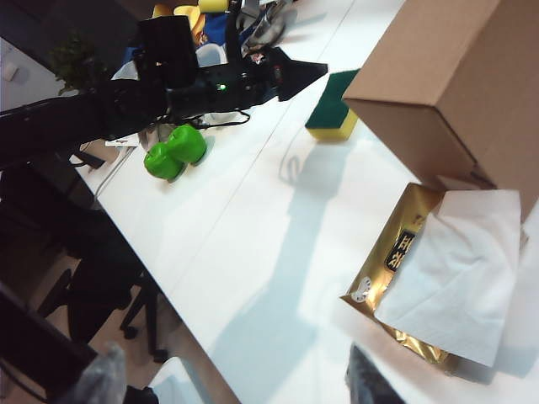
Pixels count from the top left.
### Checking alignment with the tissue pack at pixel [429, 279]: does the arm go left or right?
Right for the tissue pack at pixel [429, 279].

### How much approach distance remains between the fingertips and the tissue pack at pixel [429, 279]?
170 millimeters.

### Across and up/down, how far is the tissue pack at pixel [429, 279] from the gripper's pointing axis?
It's 130 millimeters right and 132 millimeters down in the gripper's frame.

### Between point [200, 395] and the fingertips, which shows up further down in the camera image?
Point [200, 395] is further down in the camera image.

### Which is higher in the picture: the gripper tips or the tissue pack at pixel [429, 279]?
The tissue pack at pixel [429, 279] is higher in the picture.

